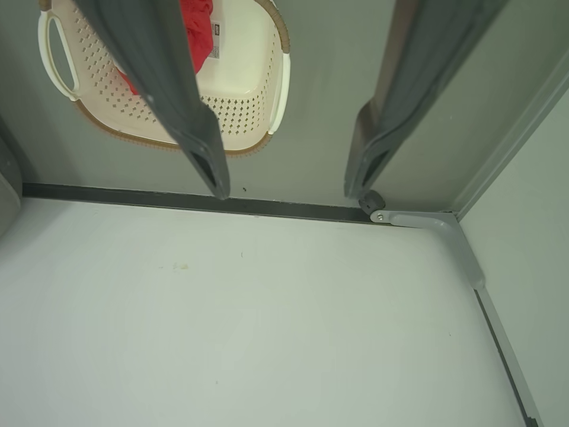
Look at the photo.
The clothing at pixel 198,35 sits 419 mm from the camera.
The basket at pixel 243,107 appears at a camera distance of 511 mm.
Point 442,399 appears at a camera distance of 497 mm.
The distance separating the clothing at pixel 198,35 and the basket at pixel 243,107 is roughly 132 mm.
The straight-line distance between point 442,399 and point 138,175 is 782 mm.
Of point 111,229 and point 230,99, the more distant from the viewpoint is point 111,229.
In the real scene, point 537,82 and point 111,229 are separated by 920 mm, point to point.
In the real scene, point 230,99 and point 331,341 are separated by 491 mm, point to point.
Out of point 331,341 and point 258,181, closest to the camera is point 331,341.
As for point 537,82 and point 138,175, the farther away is point 138,175.
